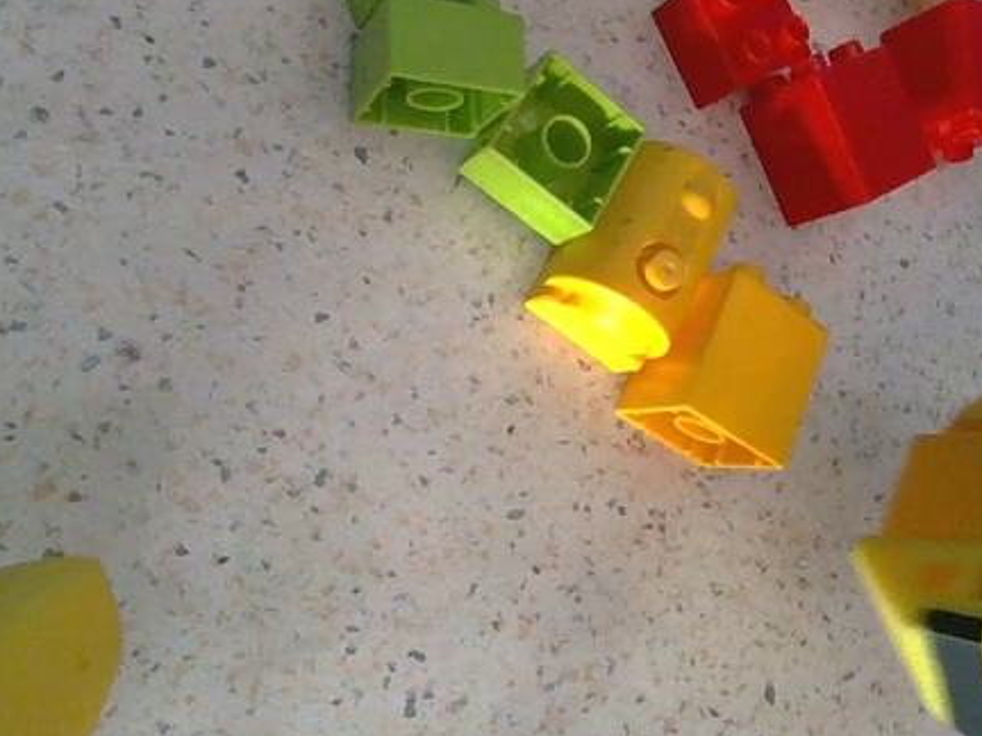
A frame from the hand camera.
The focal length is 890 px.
> How wide must the gripper open to fit around the yellow-orange lego located at (726,398) (mm)?
36 millimetres wide.
> Camera distance of the yellow-orange lego located at (726,398) (mm)?
Its depth is about 205 millimetres.
> Checking: how far is the red lego located at (730,28) from my camera right now (mm)?
Roughly 240 millimetres.
